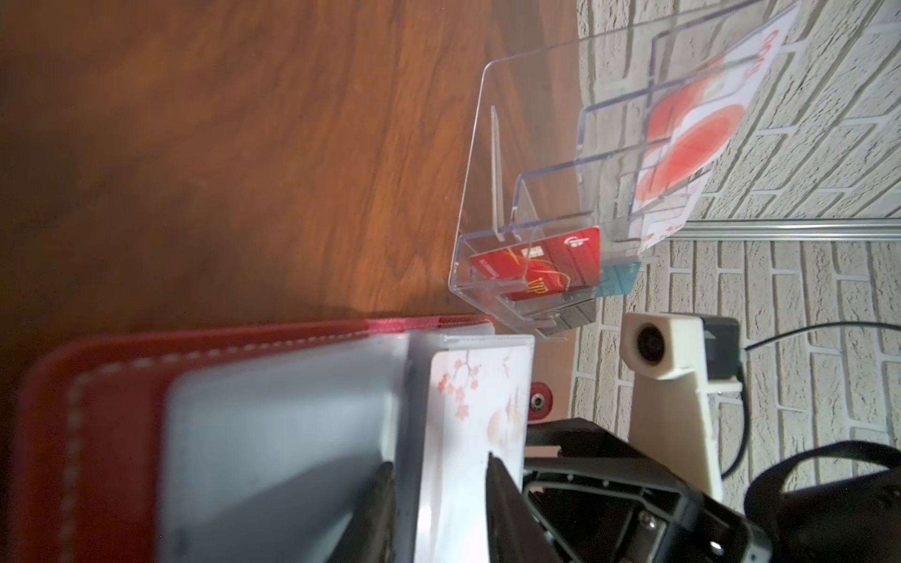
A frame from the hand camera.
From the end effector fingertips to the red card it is 10cm.
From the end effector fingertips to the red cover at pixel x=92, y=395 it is 8cm.
